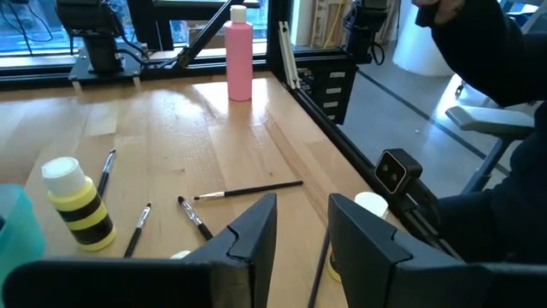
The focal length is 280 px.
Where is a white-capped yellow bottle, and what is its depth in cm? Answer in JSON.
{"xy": [74, 198], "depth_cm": 23.5}
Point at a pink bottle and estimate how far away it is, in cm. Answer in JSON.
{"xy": [238, 34], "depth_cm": 46.5}
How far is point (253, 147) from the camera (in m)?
0.431
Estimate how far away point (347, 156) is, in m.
0.434
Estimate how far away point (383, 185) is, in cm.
36.3
